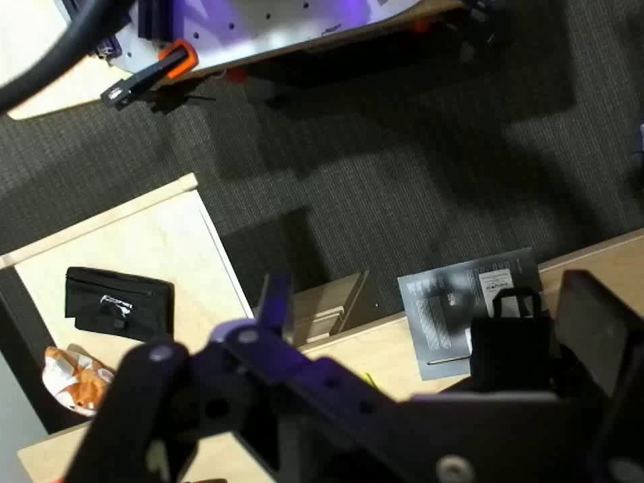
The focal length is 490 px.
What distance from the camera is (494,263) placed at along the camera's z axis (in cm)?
54.7

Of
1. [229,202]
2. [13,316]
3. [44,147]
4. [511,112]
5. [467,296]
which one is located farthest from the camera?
[13,316]

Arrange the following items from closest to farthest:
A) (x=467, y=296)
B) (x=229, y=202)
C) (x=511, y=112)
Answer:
(x=467, y=296), (x=511, y=112), (x=229, y=202)

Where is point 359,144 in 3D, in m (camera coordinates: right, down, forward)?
(0.102, -0.260, 1.317)

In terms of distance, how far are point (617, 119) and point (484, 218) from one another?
1.274 ft

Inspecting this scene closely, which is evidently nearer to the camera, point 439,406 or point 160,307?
point 439,406

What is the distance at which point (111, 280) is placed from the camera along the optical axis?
0.738 m

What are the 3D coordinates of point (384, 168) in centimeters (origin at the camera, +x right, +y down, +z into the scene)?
(16.9, -19.8, 131.8)

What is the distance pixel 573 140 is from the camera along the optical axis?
120.3 cm

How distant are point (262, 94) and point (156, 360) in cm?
127.5

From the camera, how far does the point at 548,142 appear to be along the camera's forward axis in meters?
1.216

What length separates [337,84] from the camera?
1.291 metres

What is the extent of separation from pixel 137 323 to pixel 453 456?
29.29 inches

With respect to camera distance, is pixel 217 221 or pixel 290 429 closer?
pixel 290 429

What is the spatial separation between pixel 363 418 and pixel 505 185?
128.3 centimetres

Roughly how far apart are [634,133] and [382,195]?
62.9 cm

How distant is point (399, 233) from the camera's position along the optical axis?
135.6cm

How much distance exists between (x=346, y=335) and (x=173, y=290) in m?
0.283

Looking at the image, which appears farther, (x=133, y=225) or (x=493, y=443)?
(x=133, y=225)

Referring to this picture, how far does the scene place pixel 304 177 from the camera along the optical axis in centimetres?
137.6

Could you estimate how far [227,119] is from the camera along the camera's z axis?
1.383 m

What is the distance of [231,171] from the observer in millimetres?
1419

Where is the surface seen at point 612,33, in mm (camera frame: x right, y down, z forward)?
(677, -485, 1130)
